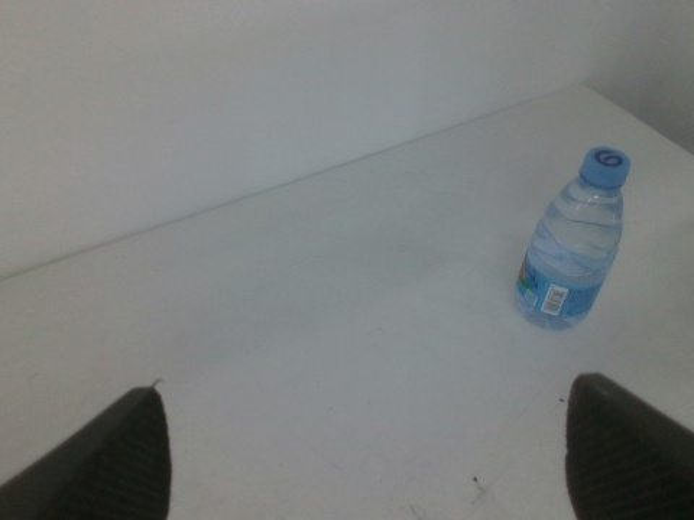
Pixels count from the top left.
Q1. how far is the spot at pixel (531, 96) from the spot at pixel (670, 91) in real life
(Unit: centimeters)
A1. Roughly 25.2 centimeters.

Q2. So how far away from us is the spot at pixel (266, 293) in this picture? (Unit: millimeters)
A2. 579 millimeters, roughly.

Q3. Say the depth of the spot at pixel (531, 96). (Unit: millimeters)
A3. It's about 809 millimeters away.

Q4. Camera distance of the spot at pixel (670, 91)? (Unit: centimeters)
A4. Somewhere near 91.7 centimeters.

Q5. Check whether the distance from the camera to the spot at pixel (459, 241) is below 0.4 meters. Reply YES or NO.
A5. NO

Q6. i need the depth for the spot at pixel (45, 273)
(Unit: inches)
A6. Close to 23.4 inches.

